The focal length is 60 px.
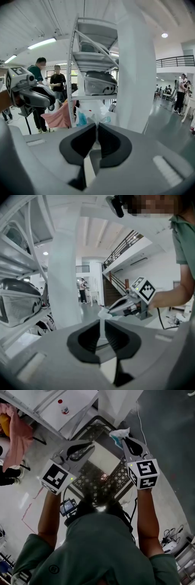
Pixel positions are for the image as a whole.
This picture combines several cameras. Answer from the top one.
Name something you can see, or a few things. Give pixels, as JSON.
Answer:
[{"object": "packet", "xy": [91, 116]}]

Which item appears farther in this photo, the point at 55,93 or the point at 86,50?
the point at 55,93

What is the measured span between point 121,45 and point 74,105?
4.236 feet

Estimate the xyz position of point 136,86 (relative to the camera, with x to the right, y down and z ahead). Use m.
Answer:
(0.249, -0.073, 0.318)

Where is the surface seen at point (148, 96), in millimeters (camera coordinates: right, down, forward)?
(271, -3, 245)

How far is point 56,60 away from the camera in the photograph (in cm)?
310.0

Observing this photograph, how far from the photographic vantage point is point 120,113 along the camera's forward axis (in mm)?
505

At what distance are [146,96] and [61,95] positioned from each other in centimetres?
173.3

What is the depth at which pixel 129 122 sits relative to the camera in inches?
15.22

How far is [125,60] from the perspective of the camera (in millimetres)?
379

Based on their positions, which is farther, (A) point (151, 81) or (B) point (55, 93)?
(B) point (55, 93)

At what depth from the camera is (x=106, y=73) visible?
2.097ft

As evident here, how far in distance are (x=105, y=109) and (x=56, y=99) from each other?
1125 millimetres

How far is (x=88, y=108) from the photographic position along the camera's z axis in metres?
1.285

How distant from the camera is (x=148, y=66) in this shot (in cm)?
21.6

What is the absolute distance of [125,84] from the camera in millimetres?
414

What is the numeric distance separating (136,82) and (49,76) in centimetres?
713.7

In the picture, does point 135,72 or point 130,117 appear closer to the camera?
point 135,72
